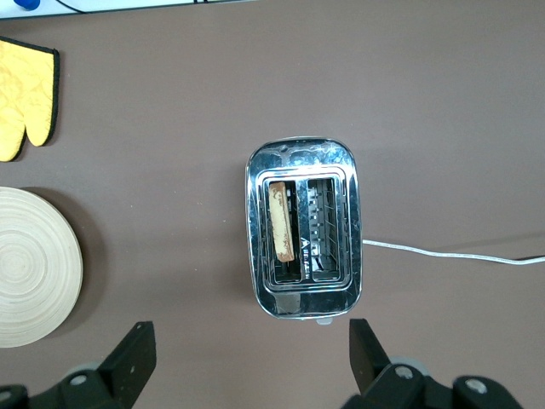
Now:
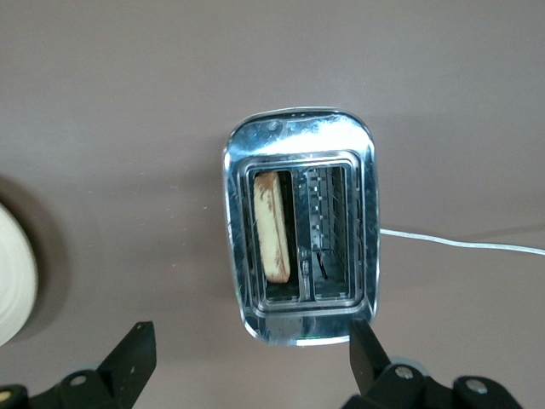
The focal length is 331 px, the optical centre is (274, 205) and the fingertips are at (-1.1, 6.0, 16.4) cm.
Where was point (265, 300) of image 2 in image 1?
[274, 282]
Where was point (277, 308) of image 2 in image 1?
[283, 288]
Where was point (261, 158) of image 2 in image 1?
[273, 171]
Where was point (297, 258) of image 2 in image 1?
[299, 247]
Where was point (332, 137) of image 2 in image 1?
[325, 157]
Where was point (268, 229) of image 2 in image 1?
[279, 218]
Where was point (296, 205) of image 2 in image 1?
[299, 206]
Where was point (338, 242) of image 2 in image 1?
[331, 242]
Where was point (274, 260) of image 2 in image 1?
[283, 242]
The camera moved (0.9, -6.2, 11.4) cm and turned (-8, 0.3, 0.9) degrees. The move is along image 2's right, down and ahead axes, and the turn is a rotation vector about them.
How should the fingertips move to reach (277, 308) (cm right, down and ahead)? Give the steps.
In image 1: (283, 288)
Lens distortion: small
Without the rotation = (283, 288) rotated by (8, -0.3, -0.9) degrees = (282, 240)
Parallax in y = 240 - 308 = -68 px
Pixels from centre = 240 - 205 = 35 px
Depth = (focal length × move down - pixels from centre × move ahead) / parallax = (331 × (-6.2) - 35 × 11.4) / (-68) = (-2052.2 - 399) / (-68) = -2451.2 / (-68) = 36.0 cm
Right of the camera = (x - centre x) × depth / focal length = (277 - 274) × 36.0 / 331 = 0.3 cm
Down from the camera = (y - centre y) × depth / focal length = (308 - 205) × 36.0 / 331 = 11.2 cm
Offset = (right, down, depth) - fingertips = (0.3, 11.2, 36.0) - (-1.1, 6.0, 16.4) = (1.4, 5.2, 19.6) cm
If I closed now, would that point be between the fingertips? no
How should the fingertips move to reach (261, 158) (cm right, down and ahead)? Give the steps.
In image 1: (273, 171)
Lens distortion: small
Without the rotation = (273, 171) rotated by (8, -0.3, -0.9) degrees = (270, 123)
Parallax in y = 123 - 158 = -35 px
Pixels from centre = 123 - 205 = -82 px
Depth = (focal length × move down - pixels from centre × move ahead) / parallax = (331 × (-6.2) - (-82) × 11.4) / (-35) = (-2052.2 - (-934.8)) / (-35) = -1117.4 / (-35) = 31.9 cm
Right of the camera = (x - centre x) × depth / focal length = (261 - 274) × 31.9 / 331 = -1.3 cm
Down from the camera = (y - centre y) × depth / focal length = (158 - 205) × 31.9 / 331 = -4.5 cm
Offset = (right, down, depth) - fingertips = (-1.3, -4.5, 31.9) - (-1.1, 6.0, 16.4) = (-0.2, -10.5, 15.5) cm
If I closed now, would that point be between the fingertips? no
